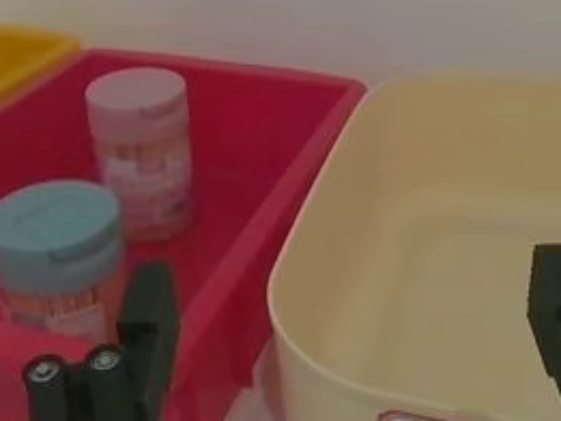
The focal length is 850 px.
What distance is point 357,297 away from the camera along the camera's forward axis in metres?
0.40

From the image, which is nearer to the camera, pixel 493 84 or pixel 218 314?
pixel 218 314

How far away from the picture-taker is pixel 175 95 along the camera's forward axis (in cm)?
41.1

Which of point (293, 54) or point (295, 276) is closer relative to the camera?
point (295, 276)

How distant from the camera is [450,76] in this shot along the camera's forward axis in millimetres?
445

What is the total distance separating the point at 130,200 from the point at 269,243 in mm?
120

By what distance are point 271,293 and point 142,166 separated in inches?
6.19

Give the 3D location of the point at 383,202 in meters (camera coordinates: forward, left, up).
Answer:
(0.454, -0.055, 0.005)

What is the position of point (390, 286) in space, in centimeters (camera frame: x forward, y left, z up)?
(41.4, -5.3, -3.6)

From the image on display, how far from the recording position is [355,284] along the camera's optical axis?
16.03 inches

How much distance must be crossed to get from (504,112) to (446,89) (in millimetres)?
33

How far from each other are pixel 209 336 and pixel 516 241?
21.1 centimetres

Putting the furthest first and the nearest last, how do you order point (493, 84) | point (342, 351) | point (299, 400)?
point (493, 84) > point (342, 351) > point (299, 400)

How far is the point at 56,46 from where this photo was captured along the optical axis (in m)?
0.51

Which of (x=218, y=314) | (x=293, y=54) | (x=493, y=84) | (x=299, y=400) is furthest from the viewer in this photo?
(x=293, y=54)

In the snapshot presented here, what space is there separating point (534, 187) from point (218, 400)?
0.731 feet

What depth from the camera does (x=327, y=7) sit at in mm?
499

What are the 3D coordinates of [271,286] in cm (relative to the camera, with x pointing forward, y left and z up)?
(28.4, 0.2, -2.4)

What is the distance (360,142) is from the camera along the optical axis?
0.41 meters

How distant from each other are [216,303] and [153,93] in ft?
0.50

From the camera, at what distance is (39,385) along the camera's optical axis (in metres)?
0.15

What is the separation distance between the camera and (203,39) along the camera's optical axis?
53.8 cm
